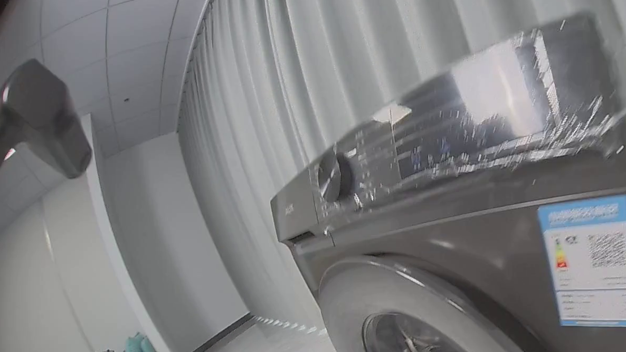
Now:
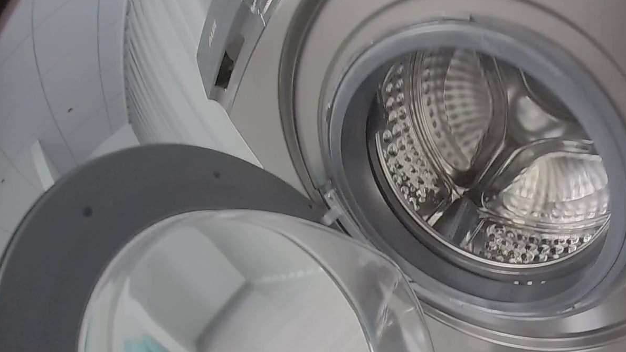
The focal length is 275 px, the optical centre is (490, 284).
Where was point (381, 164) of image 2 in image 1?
[399, 327]
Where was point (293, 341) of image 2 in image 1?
out of view
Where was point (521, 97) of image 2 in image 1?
hidden
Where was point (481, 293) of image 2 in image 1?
out of view
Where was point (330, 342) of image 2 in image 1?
out of view
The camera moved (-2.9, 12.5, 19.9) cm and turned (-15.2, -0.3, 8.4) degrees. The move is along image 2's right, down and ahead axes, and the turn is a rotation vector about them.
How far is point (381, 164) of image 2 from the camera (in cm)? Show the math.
In image 1: (399, 327)
Lens distortion: too large to triangulate
Estimated depth ≈ 32.4 cm
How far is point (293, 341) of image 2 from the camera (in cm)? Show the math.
In image 1: out of view, so can't triangulate
Estimated depth ≈ 126.8 cm
